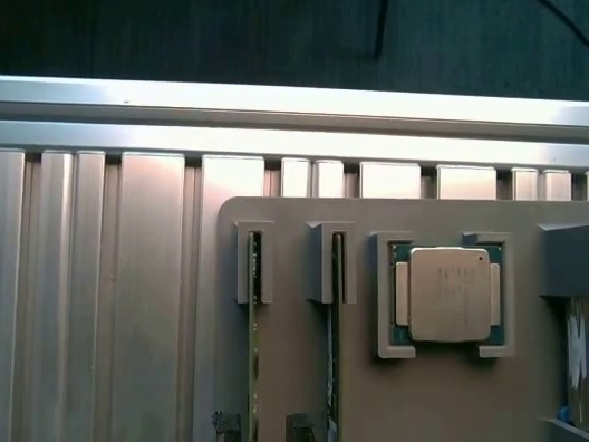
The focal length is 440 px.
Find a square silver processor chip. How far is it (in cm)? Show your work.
Pixel: (451, 305)
Endpoints: (450, 248), (450, 342)
Span in pixels = 342 - 248 = 94 px
Real span: about 4.3 cm
Depth = focal length * real span / span in pixels = 440 * 4.3 / 94 = 20.1 cm
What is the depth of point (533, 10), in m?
1.148
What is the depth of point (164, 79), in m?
1.077
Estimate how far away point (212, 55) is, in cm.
108.6
